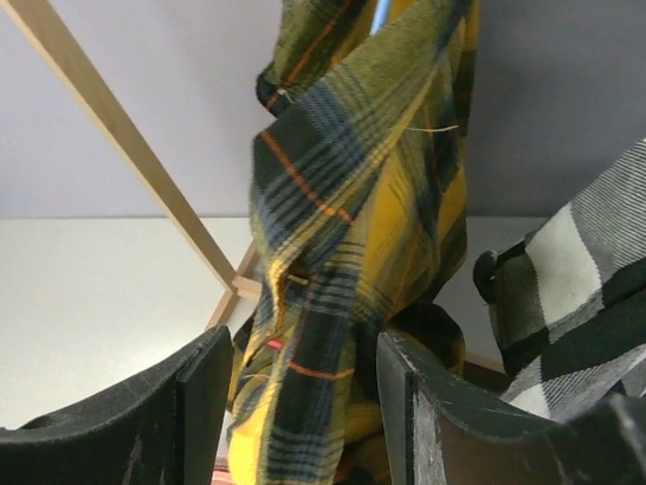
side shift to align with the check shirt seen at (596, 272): 10.6 cm right.
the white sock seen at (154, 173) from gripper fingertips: Not in this picture.
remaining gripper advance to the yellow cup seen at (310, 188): Not visible.
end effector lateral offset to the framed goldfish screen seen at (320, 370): Can't see any framed goldfish screen.
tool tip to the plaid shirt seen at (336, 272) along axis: 2.5 cm.
